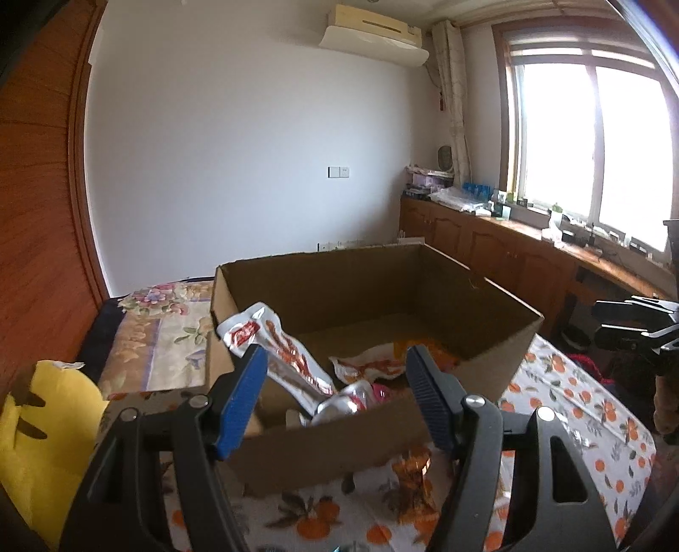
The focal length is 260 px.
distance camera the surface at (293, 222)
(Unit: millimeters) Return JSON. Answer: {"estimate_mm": 1895}
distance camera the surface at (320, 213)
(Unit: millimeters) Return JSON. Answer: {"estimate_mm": 1948}
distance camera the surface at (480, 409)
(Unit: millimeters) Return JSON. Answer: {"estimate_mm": 65}
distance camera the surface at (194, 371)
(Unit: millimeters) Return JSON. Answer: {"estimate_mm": 597}
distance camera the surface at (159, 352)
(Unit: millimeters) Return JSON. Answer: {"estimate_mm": 616}
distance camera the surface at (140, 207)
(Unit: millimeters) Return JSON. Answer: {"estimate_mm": 1372}
